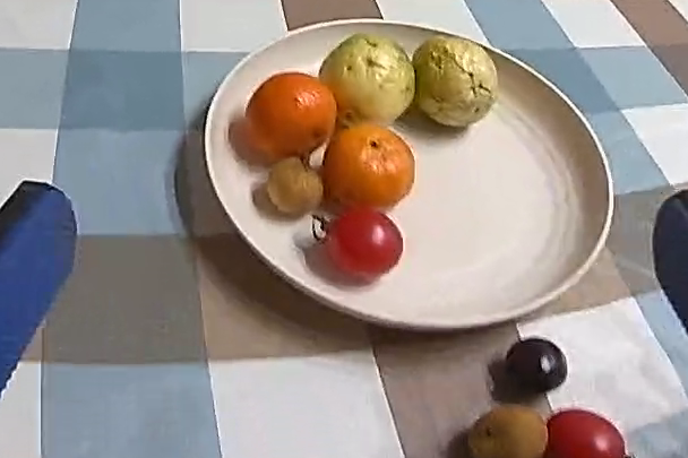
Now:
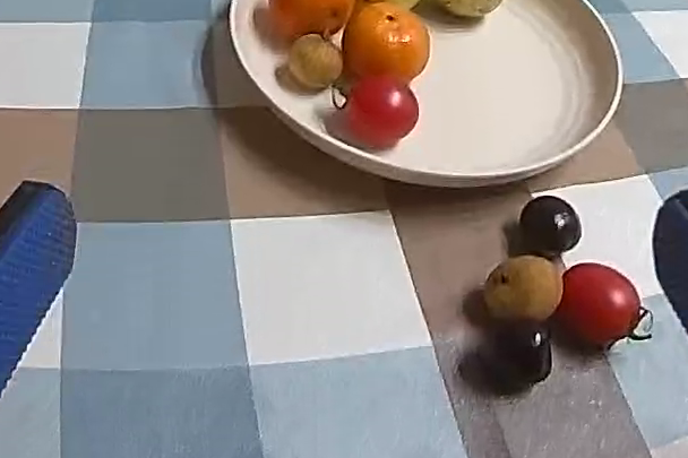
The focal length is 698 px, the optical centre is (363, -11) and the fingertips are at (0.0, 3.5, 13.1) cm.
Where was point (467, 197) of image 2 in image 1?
[452, 337]
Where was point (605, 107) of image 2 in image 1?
[596, 236]
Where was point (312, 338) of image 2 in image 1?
out of view
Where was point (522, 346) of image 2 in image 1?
out of view
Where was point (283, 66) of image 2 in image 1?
[260, 188]
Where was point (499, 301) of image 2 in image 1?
[484, 453]
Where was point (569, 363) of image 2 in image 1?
out of view
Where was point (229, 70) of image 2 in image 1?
[203, 193]
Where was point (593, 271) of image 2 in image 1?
[578, 417]
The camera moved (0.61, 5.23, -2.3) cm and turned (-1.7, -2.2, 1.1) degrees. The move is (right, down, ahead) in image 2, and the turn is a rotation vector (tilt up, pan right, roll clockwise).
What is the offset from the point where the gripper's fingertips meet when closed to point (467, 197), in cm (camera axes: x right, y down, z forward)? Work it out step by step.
Same point in image 1: (452, 337)
Lens distortion: too large to triangulate
Estimated depth ≈ 32.8 cm
Right of the camera ≈ 5.1 cm
Down from the camera ≈ 10.2 cm
From the fingertips = (right, down, depth) - fingertips = (5.1, 10.2, 32.8) - (0.0, 3.5, 13.1) = (5.1, 6.7, 19.7) cm
Is that point where the fingertips would close? no
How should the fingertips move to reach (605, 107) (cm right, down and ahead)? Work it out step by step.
Same point in image 1: (596, 236)
Lens distortion: too large to triangulate
Estimated depth ≈ 35.2 cm
Right of the camera ≈ 12.9 cm
Down from the camera ≈ 6.3 cm
From the fingertips = (right, down, depth) - fingertips = (12.9, 6.3, 35.2) - (0.0, 3.5, 13.1) = (12.9, 2.8, 22.1) cm
Is that point where the fingertips would close? no
